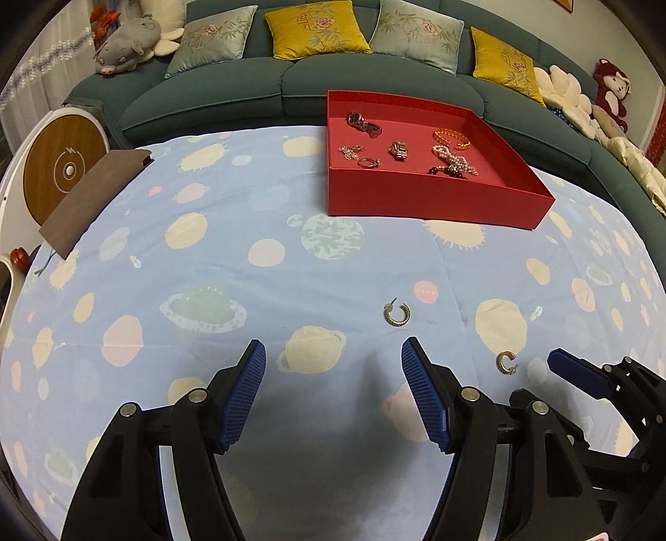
the point at (356, 336) further from lens than the red tray at (437, 208)
no
What's the distance to the point at (403, 195) from the camera position?
It's 20 centimetres away.
Range to the green sofa at (291, 79)?
63 centimetres or so.
How far is the point at (440, 235) from where the picture was taken?
That's 21 centimetres.
quick check: the point at (163, 328) or the point at (289, 442) closer to cam?
That would be the point at (289, 442).
What's the depth of the point at (371, 439) in this frame?
About 13 centimetres.
I'd like the distance from the camera to the point at (307, 246).
About 20 centimetres from the camera.
what is distance between the green sofa at (291, 79) and the red tray at (437, 208)
Approximately 74 centimetres.
